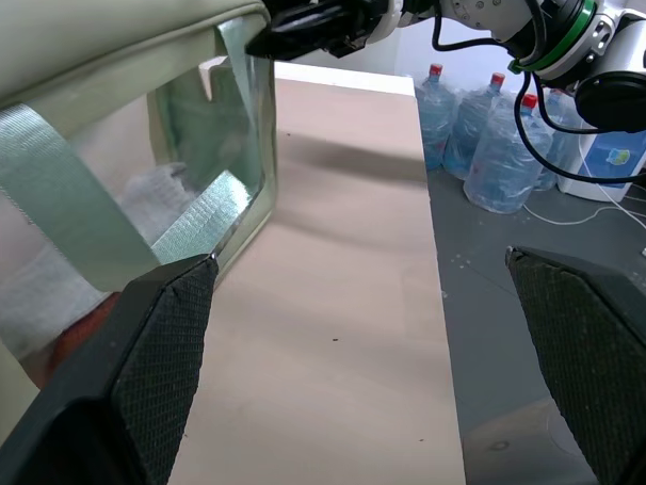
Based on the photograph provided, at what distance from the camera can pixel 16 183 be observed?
0.13m

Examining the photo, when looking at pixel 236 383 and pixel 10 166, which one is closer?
pixel 10 166

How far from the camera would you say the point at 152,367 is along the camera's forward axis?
0.218ft

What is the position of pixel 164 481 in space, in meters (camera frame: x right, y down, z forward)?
(-0.026, 0.040, 0.069)

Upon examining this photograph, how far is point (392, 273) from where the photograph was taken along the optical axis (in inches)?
11.63

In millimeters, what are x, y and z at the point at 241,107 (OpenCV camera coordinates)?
(-50, -84, 260)

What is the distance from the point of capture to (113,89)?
0.17m

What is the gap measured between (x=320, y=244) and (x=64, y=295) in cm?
16.9

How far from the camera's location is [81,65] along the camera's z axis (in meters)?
0.15

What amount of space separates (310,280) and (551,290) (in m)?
0.21

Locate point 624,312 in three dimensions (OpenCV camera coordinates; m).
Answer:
(0.048, 0.011, 0.065)

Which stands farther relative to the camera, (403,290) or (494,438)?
(494,438)

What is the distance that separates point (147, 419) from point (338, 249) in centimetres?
25.1

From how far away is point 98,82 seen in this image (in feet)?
0.52

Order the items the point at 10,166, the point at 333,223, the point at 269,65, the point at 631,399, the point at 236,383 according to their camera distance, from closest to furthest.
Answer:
the point at 631,399 → the point at 10,166 → the point at 236,383 → the point at 269,65 → the point at 333,223

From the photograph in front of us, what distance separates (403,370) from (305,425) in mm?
63

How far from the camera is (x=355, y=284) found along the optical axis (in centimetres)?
28.3

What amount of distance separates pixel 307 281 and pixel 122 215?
14.2cm

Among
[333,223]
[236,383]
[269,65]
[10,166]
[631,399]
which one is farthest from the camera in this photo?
[333,223]

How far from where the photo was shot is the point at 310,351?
0.23 metres

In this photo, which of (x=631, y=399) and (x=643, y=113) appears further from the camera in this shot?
(x=643, y=113)

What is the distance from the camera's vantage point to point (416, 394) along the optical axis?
0.22 metres

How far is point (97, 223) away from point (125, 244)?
1.4 cm
